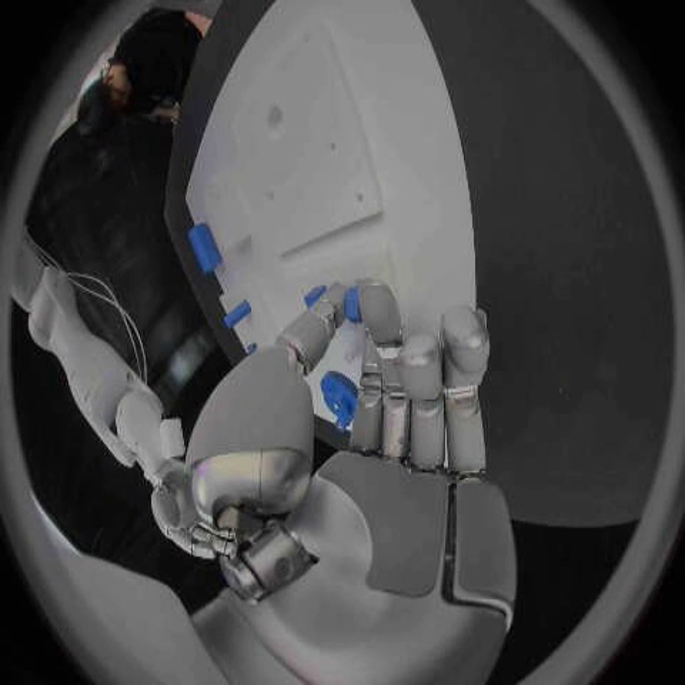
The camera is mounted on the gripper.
The image puts the spot at pixel (231, 246) at a depth of one hundred seventy-nine millimetres.
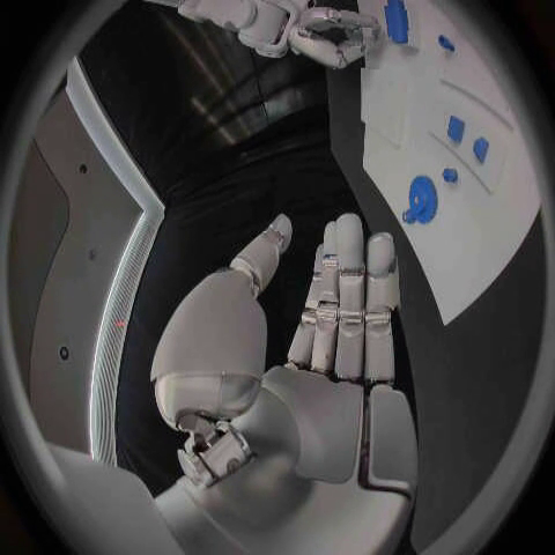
The image puts the spot at pixel (178, 197) at a depth of one thousand four hundred twenty-seven millimetres.
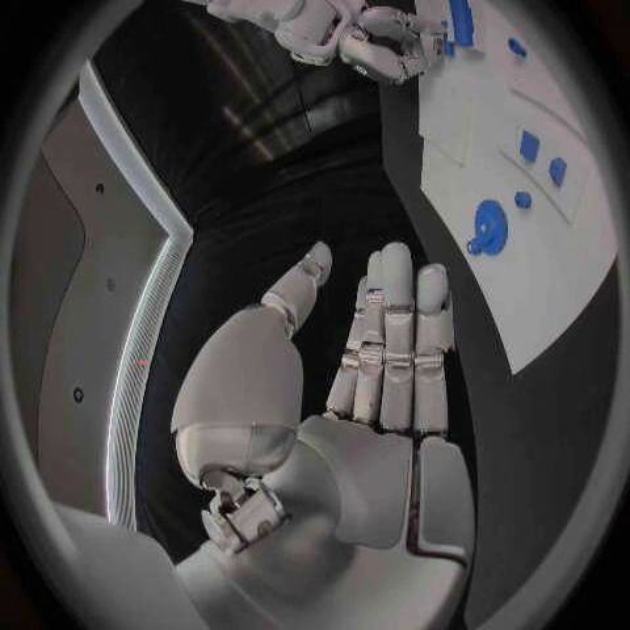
The image puts the spot at pixel (238, 177) at a depth of one thousand two hundred forty millimetres.
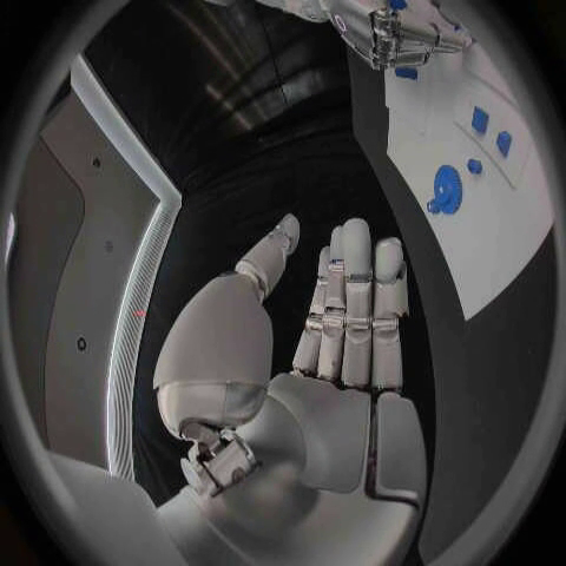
The image puts the spot at pixel (192, 251) at a depth of one thousand one hundred nine millimetres.
